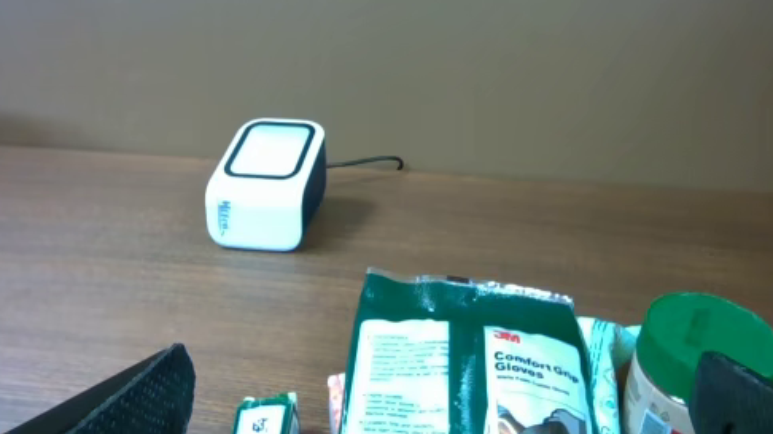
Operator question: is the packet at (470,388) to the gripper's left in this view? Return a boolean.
False

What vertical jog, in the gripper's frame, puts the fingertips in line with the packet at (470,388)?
Down 131 millimeters.

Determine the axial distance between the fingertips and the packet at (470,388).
124 millimeters.

